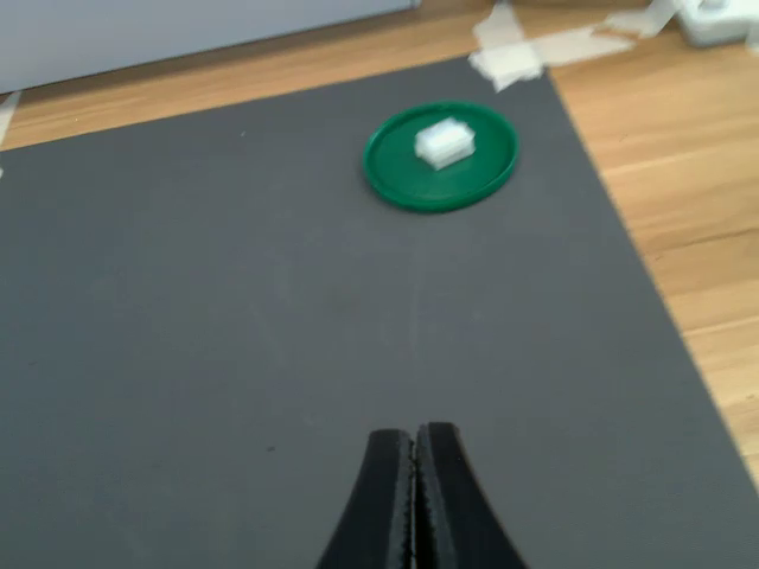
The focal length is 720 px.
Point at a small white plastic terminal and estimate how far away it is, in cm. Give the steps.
Position in the image: (444, 142)
Opposite edges: (417, 156), (471, 130)
Apparent size = √((471 − 417)² + (156 − 130)²) = 60 px
Actual size ≈ 3.4 cm
Distance from the camera = focal length × actual size / apparent size = 720 × 3.4 / 60 = 40.8 cm
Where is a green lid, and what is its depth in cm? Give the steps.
Position in the image: (401, 177)
Opposite edges: (364, 157), (516, 157)
Apparent size = 516 − 364 = 152 px
Actual size ≈ 8.6 cm
Distance from the camera = focal length × actual size / apparent size = 720 × 8.6 / 152 = 40.7 cm
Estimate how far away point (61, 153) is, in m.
0.486
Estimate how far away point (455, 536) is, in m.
0.132
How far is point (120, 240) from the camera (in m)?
0.413
